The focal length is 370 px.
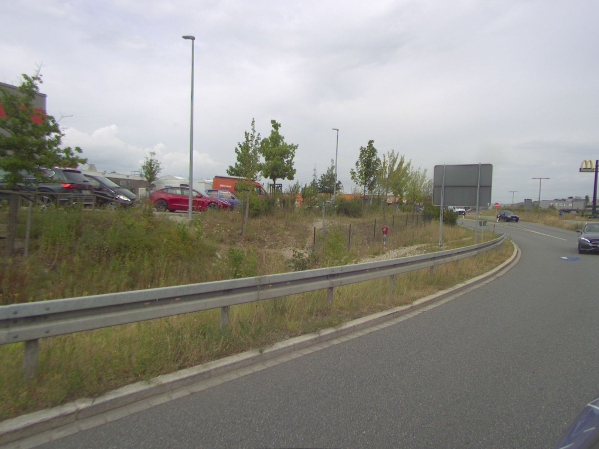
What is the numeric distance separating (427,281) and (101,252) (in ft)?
30.8

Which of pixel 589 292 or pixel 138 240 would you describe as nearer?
pixel 589 292

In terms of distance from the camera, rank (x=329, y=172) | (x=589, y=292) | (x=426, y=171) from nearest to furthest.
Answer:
(x=589, y=292)
(x=426, y=171)
(x=329, y=172)

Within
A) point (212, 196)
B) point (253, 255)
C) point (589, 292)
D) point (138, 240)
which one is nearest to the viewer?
point (589, 292)

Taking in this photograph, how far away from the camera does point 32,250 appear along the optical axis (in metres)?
10.3

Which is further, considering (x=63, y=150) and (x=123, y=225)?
(x=123, y=225)

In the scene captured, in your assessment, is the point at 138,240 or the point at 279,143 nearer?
the point at 138,240

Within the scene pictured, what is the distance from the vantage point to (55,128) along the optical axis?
1015 centimetres

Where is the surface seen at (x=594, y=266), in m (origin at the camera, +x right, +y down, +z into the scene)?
(9.58, 1.31, 12.04)

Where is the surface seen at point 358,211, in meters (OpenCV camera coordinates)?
(4.96, -1.03, 31.32)

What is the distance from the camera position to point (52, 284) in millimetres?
9318

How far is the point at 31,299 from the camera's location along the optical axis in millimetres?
8596

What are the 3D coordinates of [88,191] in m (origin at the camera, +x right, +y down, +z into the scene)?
(-7.75, -1.15, 13.65)

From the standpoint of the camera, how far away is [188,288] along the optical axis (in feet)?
39.8

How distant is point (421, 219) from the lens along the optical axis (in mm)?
24961

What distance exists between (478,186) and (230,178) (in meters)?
15.4

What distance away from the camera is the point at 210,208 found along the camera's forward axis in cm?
1931

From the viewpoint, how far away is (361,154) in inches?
1244

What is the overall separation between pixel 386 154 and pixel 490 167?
9.29 metres

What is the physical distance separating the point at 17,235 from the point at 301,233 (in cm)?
1071

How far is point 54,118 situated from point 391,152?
20.5 metres

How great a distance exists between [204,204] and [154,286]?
9.30 metres

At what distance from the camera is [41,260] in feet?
32.6
